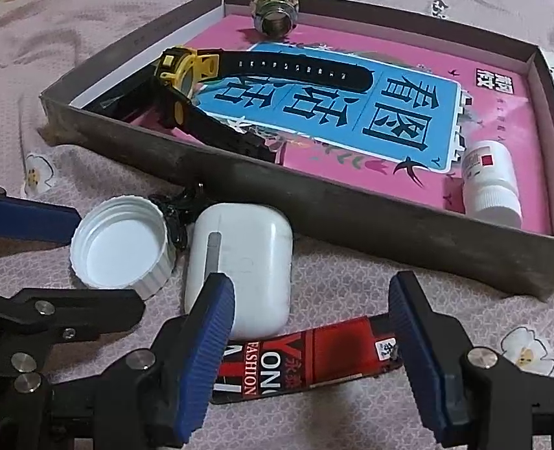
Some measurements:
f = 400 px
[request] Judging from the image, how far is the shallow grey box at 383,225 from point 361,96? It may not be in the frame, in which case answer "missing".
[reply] 12 centimetres
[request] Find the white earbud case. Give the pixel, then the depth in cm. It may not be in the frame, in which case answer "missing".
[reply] 238,264, 16 centimetres
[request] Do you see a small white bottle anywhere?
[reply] Yes
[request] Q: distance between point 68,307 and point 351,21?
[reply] 31 centimetres
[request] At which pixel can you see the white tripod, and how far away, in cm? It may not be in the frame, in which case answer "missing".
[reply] missing
